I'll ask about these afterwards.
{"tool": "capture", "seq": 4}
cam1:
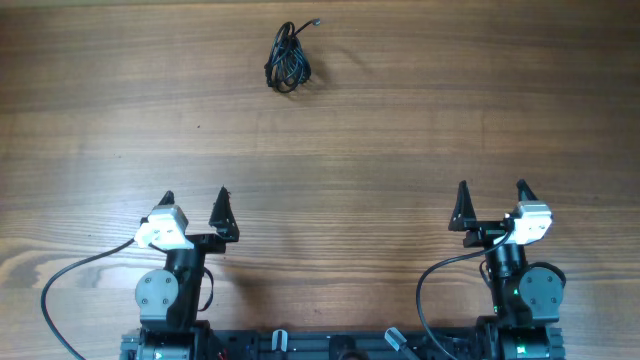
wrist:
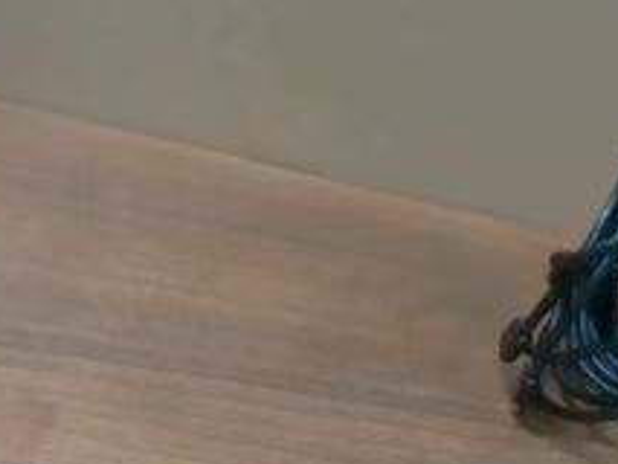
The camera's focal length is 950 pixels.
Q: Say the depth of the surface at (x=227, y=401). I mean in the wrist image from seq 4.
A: Around 39.9 cm.
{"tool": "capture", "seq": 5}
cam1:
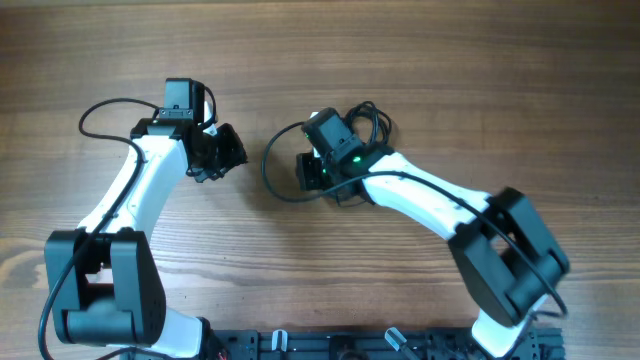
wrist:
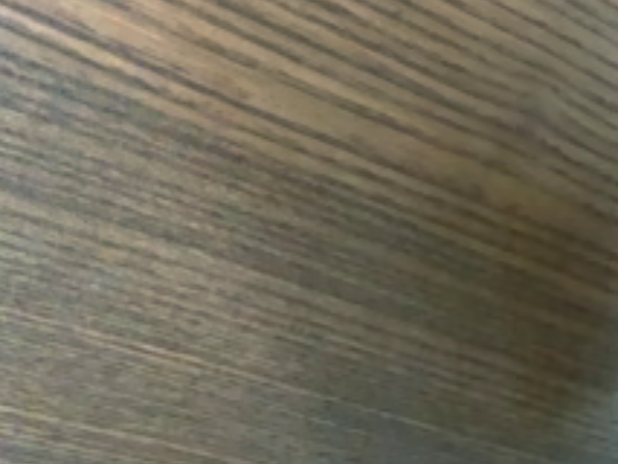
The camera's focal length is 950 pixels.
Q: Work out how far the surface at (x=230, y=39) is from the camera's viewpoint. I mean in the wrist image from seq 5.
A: 13.9 cm or so.
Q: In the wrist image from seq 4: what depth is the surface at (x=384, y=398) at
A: Maybe 42.2 cm.
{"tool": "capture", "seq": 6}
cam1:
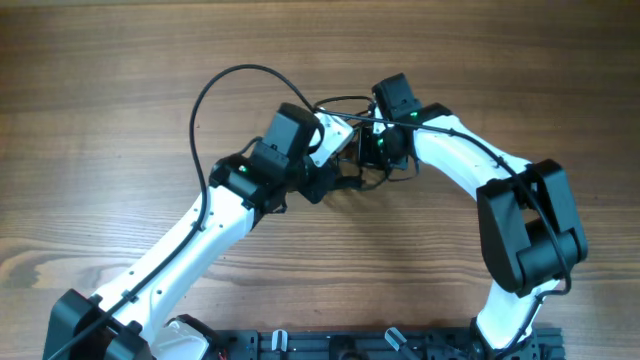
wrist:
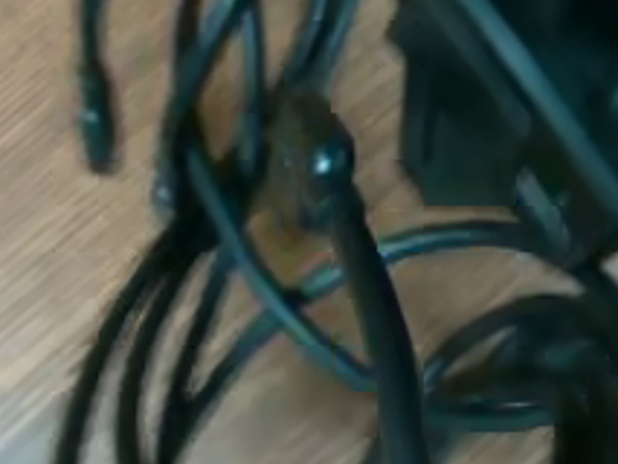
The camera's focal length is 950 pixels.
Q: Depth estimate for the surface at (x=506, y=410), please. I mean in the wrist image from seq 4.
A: 43.4 cm or so.
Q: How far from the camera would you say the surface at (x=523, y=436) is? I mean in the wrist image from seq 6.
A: About 23.7 cm.
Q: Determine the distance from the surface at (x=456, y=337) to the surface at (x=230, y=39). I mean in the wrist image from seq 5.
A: It's about 6.2 cm.
